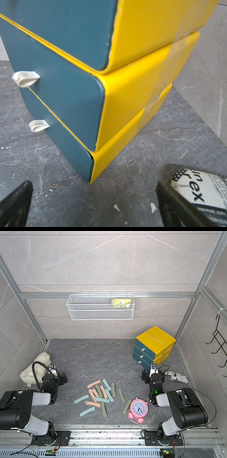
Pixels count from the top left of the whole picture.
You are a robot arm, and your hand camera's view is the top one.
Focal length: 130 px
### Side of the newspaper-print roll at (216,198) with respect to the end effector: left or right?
right

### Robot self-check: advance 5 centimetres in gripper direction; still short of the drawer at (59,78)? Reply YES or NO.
NO

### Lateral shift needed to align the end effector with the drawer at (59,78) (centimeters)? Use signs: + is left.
+3.0

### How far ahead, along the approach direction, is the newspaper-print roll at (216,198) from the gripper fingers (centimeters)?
2.8

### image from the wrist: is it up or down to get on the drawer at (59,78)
up

